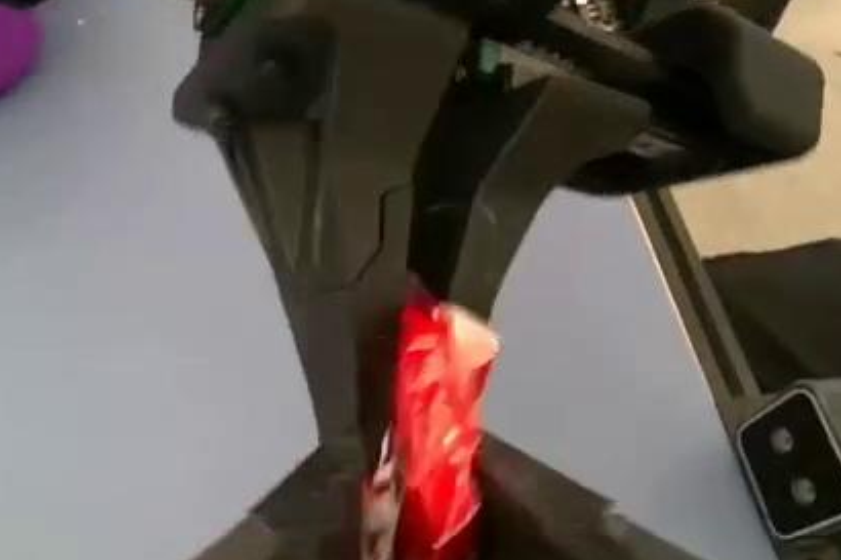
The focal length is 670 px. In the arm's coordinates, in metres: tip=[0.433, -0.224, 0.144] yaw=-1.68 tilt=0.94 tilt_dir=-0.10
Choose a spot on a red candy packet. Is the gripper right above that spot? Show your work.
Red candy packet: at (419, 493)
Spot straight below the gripper: (406, 469)
Gap right in the image ≈ 0.000 m
Gap up in the image ≈ -0.011 m
Image right, in the arm's axes = (cos(yaw), sin(yaw)) = (cos(-1.68), sin(-1.68)) = (-0.109, -0.994)
Image up, in the arm's axes = (-sin(yaw), cos(yaw)) = (0.994, -0.109)
Move = gap right * image right + gap up * image up = 0.000 * (-0.109, -0.994) + (-0.011) * (0.994, -0.109) = (-0.011, 0.001) m
Target = tip + move = (0.433, -0.224) + (-0.011, 0.001) = (0.422, -0.223) m
Length of the move = sqrt((-0.011)^2 + 0.001^2) = 0.011 m
Lined up (within 0.02 m)? 0.011 < 0.02, so yes
